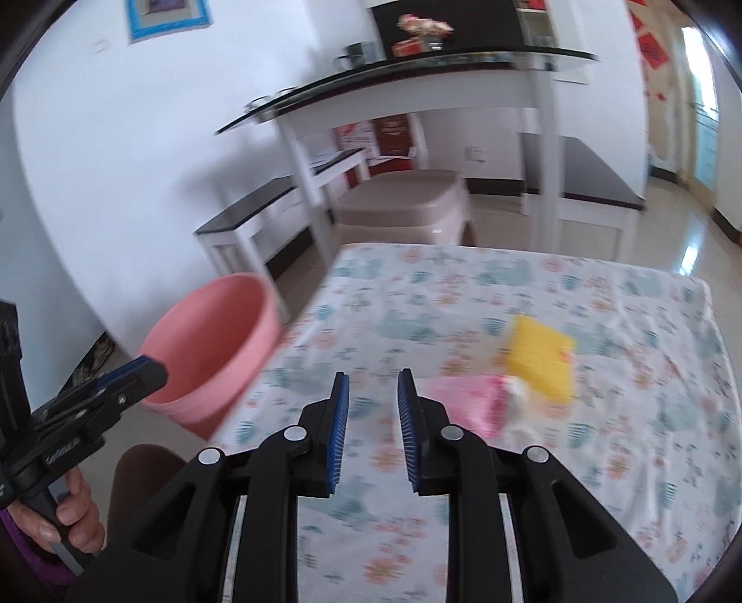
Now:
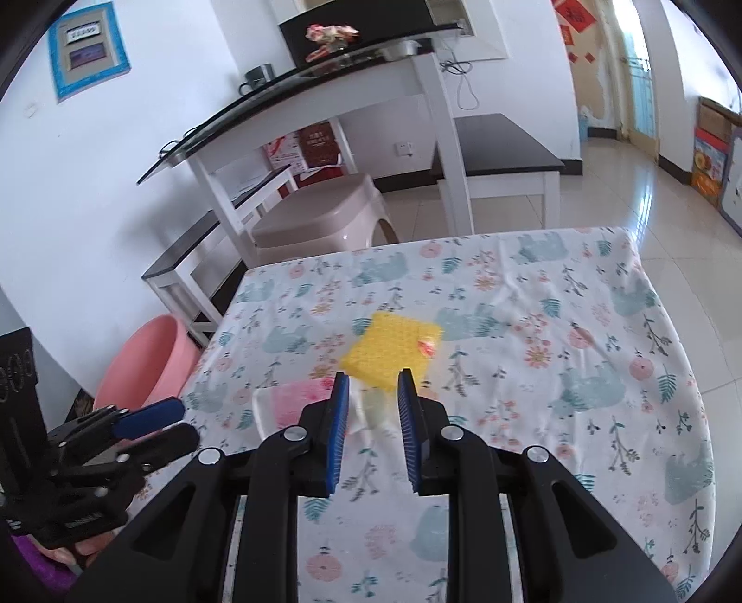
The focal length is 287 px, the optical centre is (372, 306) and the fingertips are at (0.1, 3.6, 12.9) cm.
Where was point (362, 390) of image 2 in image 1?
[528, 392]
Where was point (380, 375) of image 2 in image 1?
[546, 379]
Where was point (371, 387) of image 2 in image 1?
[532, 390]
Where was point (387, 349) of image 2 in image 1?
[538, 353]
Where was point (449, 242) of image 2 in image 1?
[567, 261]
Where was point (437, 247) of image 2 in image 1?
[557, 263]
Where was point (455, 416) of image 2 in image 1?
[582, 424]
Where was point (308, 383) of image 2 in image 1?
[469, 378]
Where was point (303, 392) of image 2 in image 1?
[464, 387]
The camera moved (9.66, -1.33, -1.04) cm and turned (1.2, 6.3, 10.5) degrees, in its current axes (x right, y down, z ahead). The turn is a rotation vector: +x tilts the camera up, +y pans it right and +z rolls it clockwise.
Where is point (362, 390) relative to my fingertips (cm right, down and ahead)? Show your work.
Same point in image 1: (528, 392)
Lens distortion: too large to triangulate
Depth: about 18.9 cm
Right of the camera: about -0.7 cm
Down from the camera: about 5.7 cm
From the fingertips = (right, down, depth) - fingertips = (-0.7, 5.7, 18.9) - (0.1, 3.6, 12.9) = (-0.8, 2.1, 6.0) cm
Between the fingers? no
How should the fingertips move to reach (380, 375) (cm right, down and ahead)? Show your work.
Same point in image 1: (546, 379)
Lens distortion: too large to triangulate
Depth: about 18.8 cm
Right of the camera = (x - centre x) * depth / focal length = (380 - 372) * 18.8 / 287 = 0.5 cm
Down from the camera = (y - centre y) * depth / focal length = (375 - 306) * 18.8 / 287 = 4.5 cm
From the fingertips = (right, down, depth) - fingertips = (0.5, 4.5, 18.8) - (0.1, 3.6, 12.9) = (0.4, 0.9, 5.9) cm
Between the fingers? no
